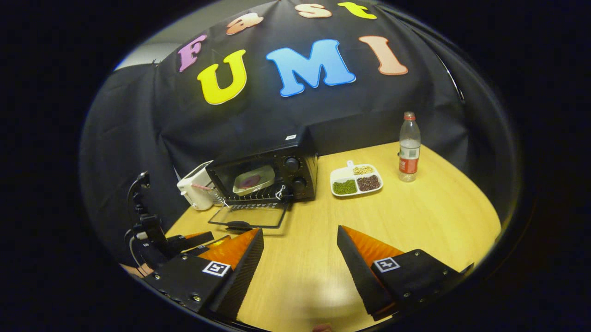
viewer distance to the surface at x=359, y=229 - 279 mm
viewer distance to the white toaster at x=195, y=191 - 483 mm
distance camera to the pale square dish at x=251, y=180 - 441 mm
